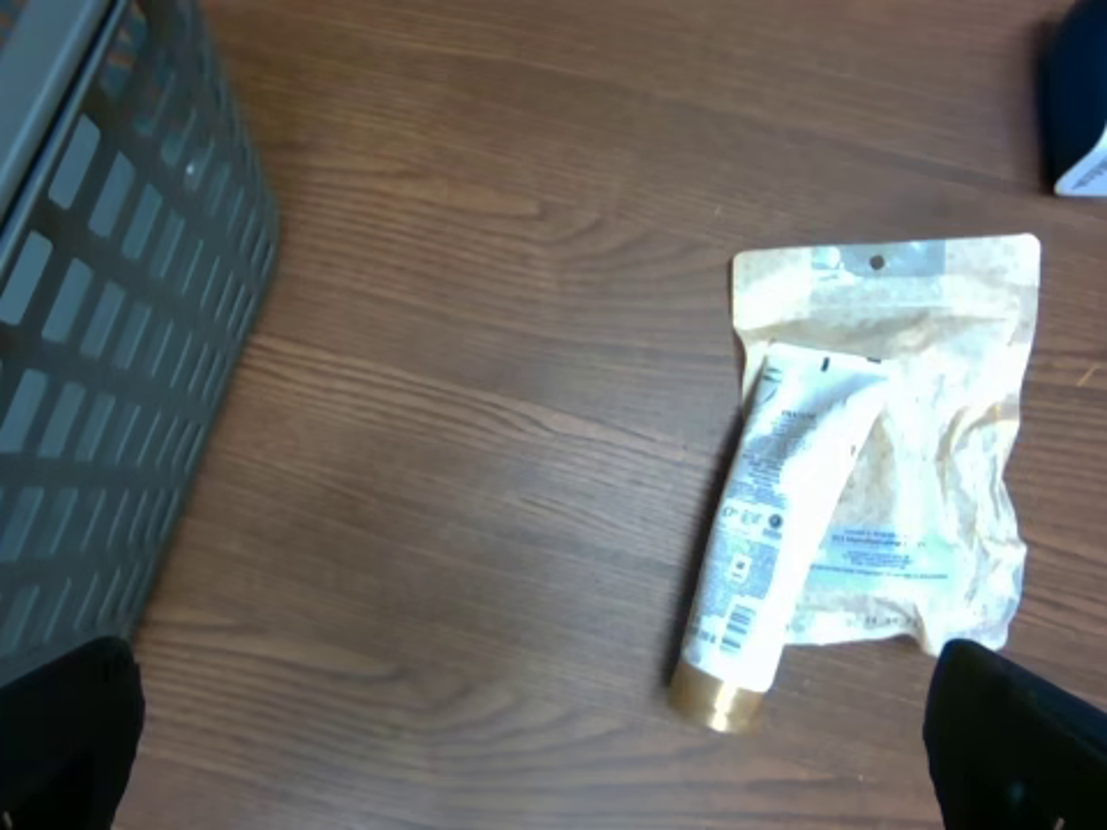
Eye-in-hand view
<question>Compared to the grey plastic lattice basket at <31, 204>, does the tube at <822, 388> lie to the left or the right in this wrist-camera image?</question>
<answer>right</answer>
<question>Does the grey plastic lattice basket at <31, 204> lie closer to the camera than the tube at <822, 388>, or farther from it?</question>
<answer>closer</answer>
<question>Is the tube at <822, 388> too wide for gripper fingers that max out at 0.027 m?</question>
<answer>yes</answer>
<question>For the tube at <822, 388> to reach the grey plastic lattice basket at <31, 204>, which vertical direction in the image does it need to move?</question>
<answer>up</answer>
